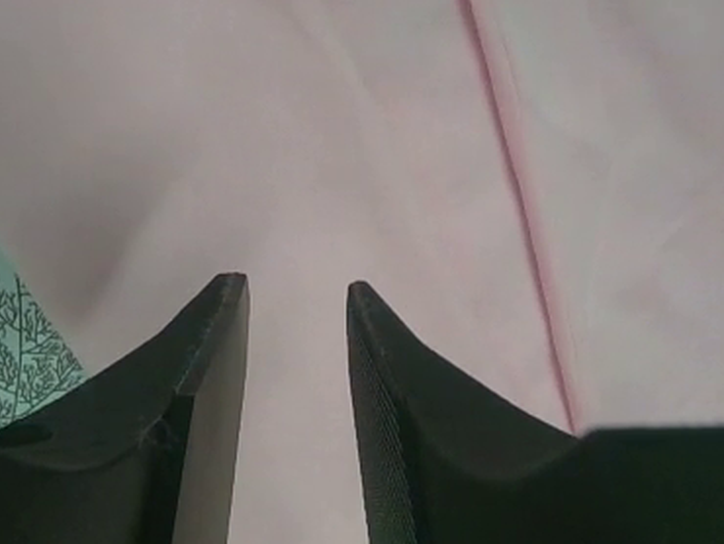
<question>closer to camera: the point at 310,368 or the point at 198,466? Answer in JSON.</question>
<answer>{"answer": "point at 198,466"}</answer>
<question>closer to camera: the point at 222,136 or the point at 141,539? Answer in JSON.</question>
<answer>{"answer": "point at 141,539"}</answer>
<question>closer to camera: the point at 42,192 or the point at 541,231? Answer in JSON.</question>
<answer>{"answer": "point at 42,192"}</answer>
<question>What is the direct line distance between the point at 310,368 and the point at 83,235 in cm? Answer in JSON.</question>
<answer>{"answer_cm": 8.2}</answer>
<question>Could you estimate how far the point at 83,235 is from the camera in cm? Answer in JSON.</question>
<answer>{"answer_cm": 19.2}</answer>
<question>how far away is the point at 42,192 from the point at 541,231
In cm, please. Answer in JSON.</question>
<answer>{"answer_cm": 15.7}</answer>
